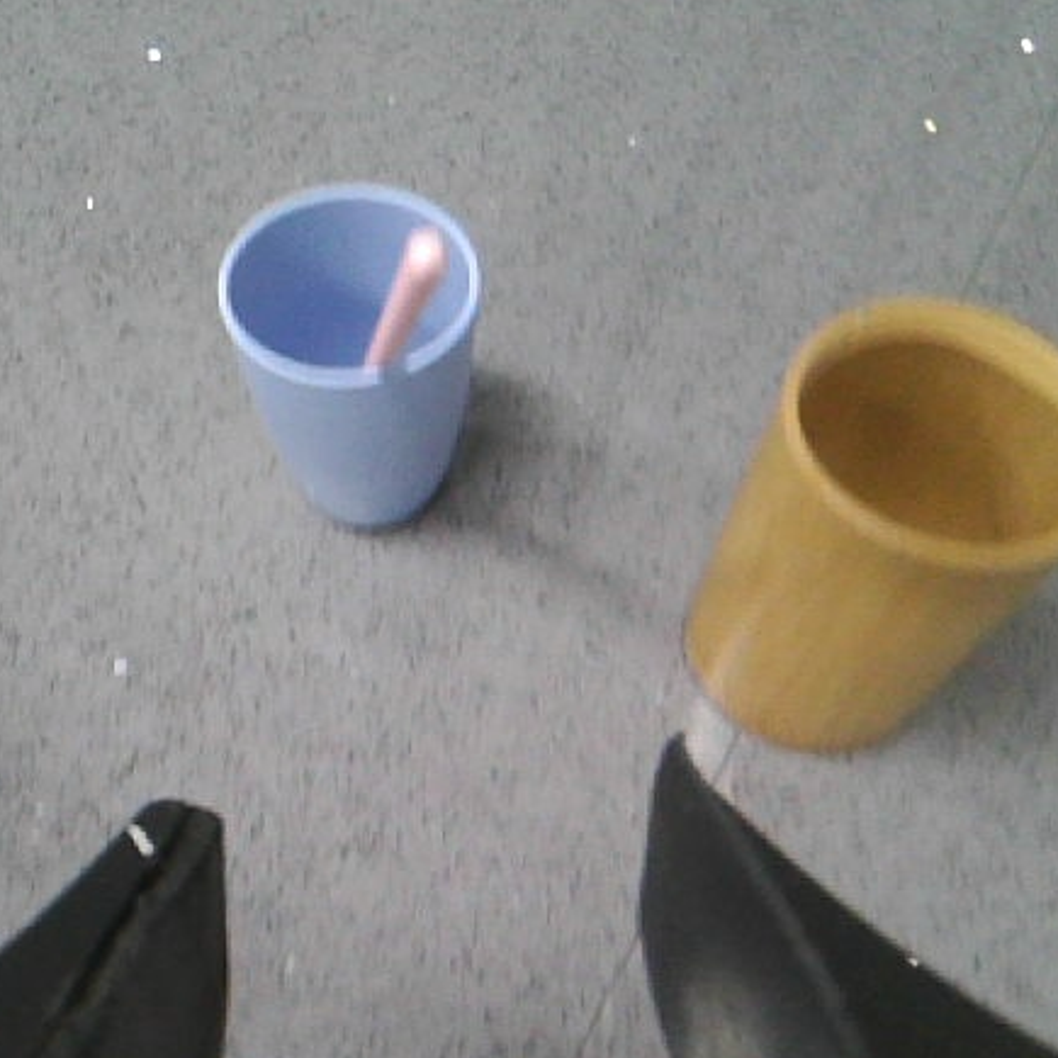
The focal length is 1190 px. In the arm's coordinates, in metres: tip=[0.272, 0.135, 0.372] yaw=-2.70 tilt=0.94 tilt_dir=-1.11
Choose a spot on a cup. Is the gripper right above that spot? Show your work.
Cup: pixel (937, 458)
Spot straight below the gripper: below the picture
Error right in the picture ≈ 0.144 m
Error up in the picture ≈ 0.174 m
Picture right, in the arm's axes = (cos(yaw), sin(yaw)) = (cos(-2.70), sin(-2.70)) = (-0.904, -0.427)
Picture up, in the arm's axes = (-sin(yaw), cos(yaw)) = (0.427, -0.904)
Move = error right × picture right + error up × picture up = 0.144 × (-0.904, -0.427) + 0.174 × (0.427, -0.904) = (-0.056, -0.219) m
Target = tip + move = (0.272, 0.135) + (-0.056, -0.219) = (0.216, -0.084) m
Distance to move = √((-0.056)² + (-0.219)²) = 0.226 m
Lined up (within 0.02 m)? 0.226 ≥ 0.02, so no
